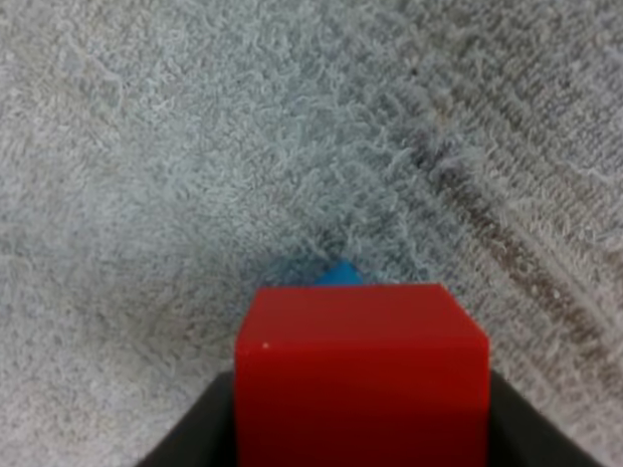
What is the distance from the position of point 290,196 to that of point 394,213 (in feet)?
0.10

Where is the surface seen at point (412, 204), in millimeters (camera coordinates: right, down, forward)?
(29, -8, 176)

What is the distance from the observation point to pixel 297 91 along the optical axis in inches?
6.71

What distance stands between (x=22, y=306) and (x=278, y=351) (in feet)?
0.41

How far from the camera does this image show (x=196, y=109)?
0.17 m

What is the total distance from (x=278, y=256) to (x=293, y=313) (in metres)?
0.07

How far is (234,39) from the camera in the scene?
0.17m

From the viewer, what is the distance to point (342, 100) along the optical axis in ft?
0.56

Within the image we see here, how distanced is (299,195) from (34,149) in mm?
75

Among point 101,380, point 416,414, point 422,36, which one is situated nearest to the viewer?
point 416,414

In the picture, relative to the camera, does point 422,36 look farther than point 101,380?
No

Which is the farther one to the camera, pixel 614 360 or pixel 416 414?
pixel 614 360

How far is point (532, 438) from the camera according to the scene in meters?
0.08

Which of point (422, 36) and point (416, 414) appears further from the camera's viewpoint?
point (422, 36)

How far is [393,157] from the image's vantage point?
174 mm

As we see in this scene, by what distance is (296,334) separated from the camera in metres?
0.10

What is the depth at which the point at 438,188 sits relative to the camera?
0.17 meters

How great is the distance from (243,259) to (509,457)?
0.366 ft

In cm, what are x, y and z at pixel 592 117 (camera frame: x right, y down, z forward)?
(7.8, -3.2, 17.1)

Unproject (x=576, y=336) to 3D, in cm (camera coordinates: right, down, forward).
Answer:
(8.0, 3.1, 18.4)

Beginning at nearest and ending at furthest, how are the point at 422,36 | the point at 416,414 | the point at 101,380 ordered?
the point at 416,414 < the point at 422,36 < the point at 101,380

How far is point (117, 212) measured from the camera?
0.585 feet

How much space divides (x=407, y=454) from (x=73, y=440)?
0.14 meters
